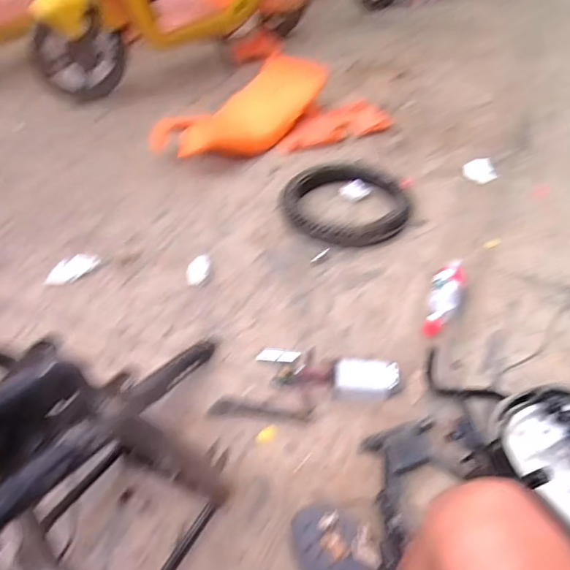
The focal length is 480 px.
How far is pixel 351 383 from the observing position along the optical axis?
932 millimetres

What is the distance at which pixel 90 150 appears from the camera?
1.822 m

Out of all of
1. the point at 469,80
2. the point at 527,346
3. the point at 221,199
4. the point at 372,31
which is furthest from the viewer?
the point at 372,31

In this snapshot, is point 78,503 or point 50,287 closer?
point 78,503

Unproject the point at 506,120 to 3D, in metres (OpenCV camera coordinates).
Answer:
(0.792, -0.586, 1.697)

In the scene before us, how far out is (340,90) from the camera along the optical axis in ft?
6.772

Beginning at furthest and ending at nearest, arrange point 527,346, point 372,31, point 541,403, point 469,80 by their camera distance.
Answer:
1. point 372,31
2. point 469,80
3. point 527,346
4. point 541,403

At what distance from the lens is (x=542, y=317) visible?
1.066 m

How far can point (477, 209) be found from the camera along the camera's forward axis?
4.424ft

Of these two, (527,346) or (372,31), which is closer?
(527,346)

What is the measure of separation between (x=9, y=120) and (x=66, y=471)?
2.008 metres

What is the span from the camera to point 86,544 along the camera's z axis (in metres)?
0.743

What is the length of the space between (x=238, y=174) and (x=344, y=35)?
1.229 m

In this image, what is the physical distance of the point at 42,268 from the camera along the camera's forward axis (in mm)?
1254

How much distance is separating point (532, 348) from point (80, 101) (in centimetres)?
191.6

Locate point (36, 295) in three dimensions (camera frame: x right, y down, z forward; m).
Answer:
(-0.618, 0.026, 1.180)

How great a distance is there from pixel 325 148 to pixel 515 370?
3.256ft

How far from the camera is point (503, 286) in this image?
3.861 ft

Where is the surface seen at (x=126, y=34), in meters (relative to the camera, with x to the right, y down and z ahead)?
(-0.640, -1.008, 1.914)

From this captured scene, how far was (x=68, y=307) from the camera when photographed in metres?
1.137

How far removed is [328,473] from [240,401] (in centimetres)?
21.1

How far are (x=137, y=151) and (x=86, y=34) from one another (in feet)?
1.647

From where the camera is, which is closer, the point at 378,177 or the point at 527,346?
the point at 527,346
